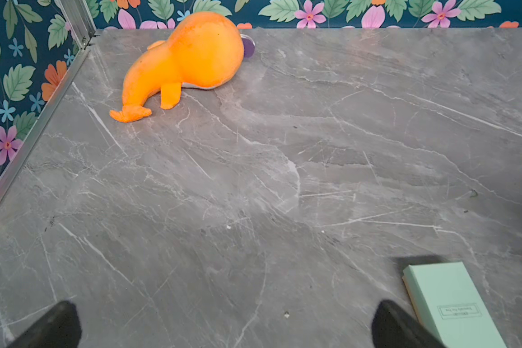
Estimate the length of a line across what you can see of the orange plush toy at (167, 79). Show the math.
Real size ≈ 21.8 cm
Endpoints: (116, 120), (235, 27)
Size in pixels = sqrt((235 - 116)^2 + (120 - 27)^2) = 151 px
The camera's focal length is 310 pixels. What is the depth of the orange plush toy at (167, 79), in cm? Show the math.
Depth = focal length * real size / size in pixels = 310 * 21.8 / 151 = 44.8 cm
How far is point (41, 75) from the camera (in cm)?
56.4
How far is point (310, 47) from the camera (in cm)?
54.8
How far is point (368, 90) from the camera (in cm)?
47.5
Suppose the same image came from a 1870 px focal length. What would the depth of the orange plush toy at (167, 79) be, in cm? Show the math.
Depth = focal length * real size / size in pixels = 1870 * 21.8 / 151 = 270.0 cm
